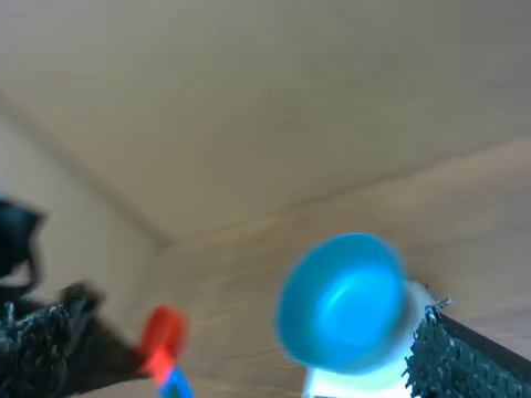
From the tips of the fingers, how far forward along the approach axis is the blue bowl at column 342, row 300 in centimeters? Digits only.

30.6

Is the blue bowl leftwards compared to the claw?

no

